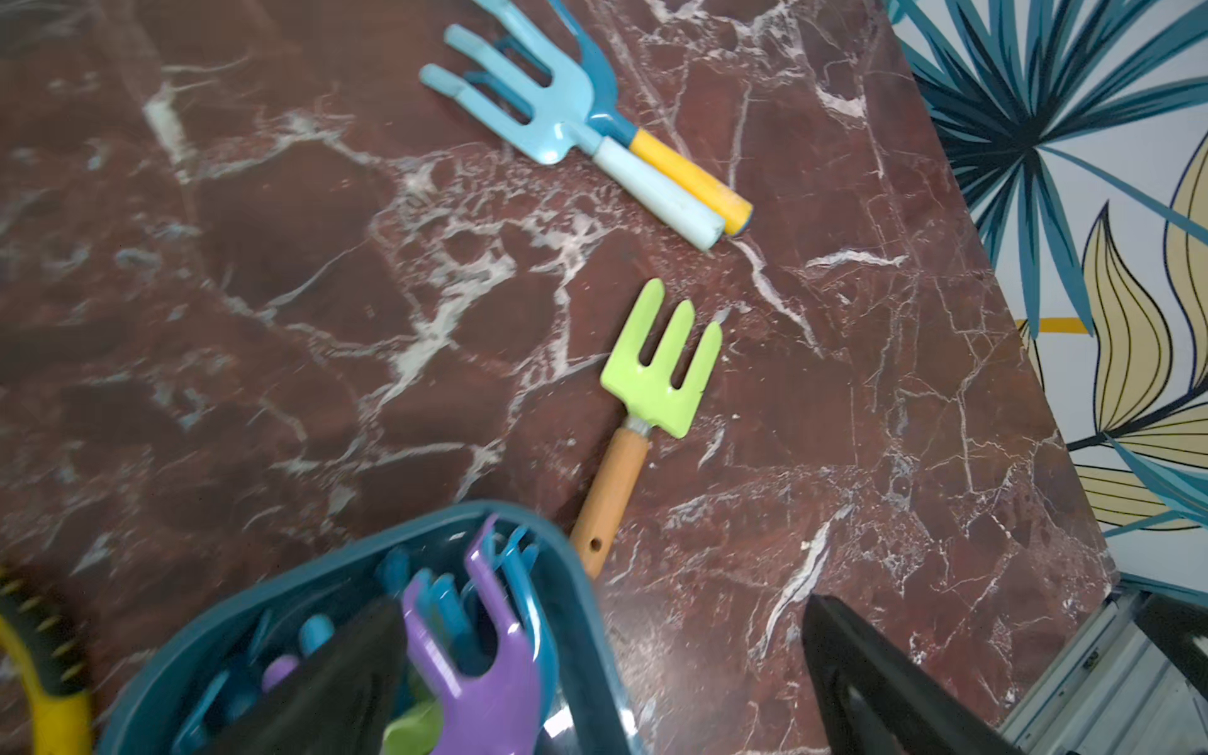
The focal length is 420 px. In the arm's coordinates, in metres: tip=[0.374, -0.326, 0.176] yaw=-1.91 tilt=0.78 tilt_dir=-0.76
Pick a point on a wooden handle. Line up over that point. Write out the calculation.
Wooden handle: at (593, 533)
Where the gripper would land: (516, 548)
Error right in the image ≈ 0.047 m
Error up in the image ≈ 0.002 m
Image right, in the arm's axes = (cos(yaw), sin(yaw)) = (cos(-1.91), sin(-1.91)) = (-0.333, -0.943)
Image up, in the arm's axes = (-sin(yaw), cos(yaw)) = (0.943, -0.333)
Move = error right · image right + error up · image up = 0.047 · (-0.333, -0.943) + 0.002 · (0.943, -0.333) = (-0.014, -0.045) m
Goal = tip + move = (0.374, -0.326) + (-0.014, -0.045) = (0.360, -0.371) m
Distance to move = √((-0.014)² + (-0.045)²) = 0.047 m
Lined up to begin with (within 0.02 m)? 0.047 ≥ 0.02, so no
